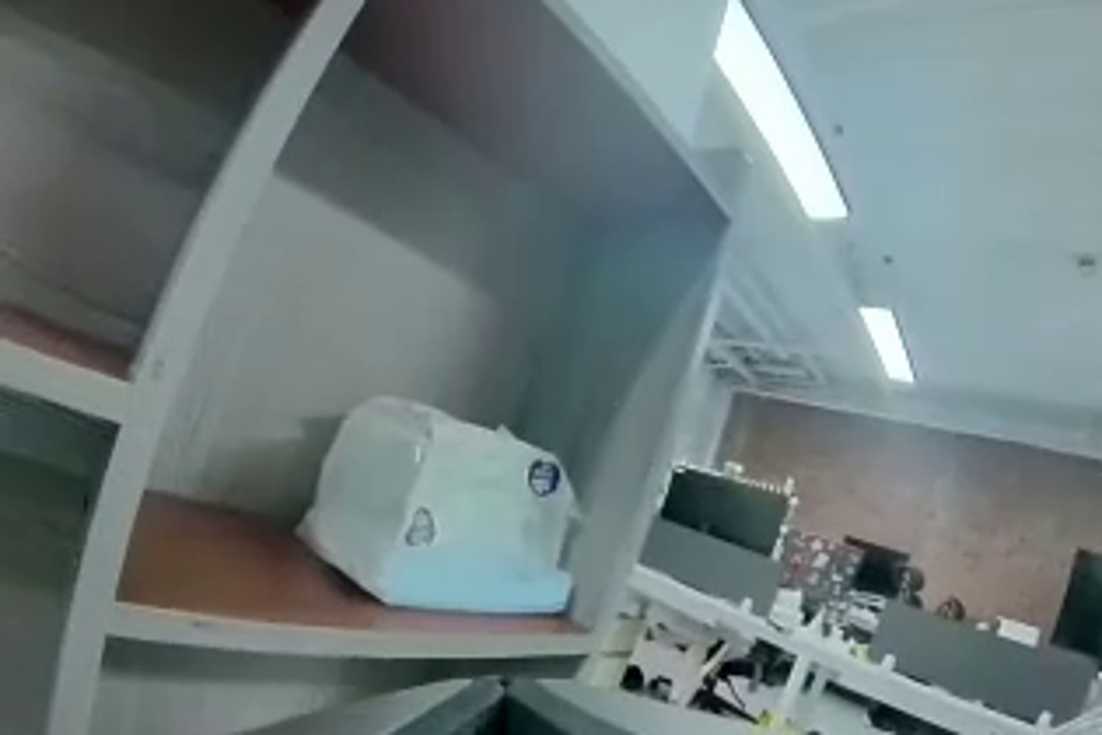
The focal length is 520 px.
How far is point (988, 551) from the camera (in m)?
3.421
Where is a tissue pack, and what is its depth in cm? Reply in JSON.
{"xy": [435, 505], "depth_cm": 24.9}
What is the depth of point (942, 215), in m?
2.242
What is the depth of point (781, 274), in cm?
347.6
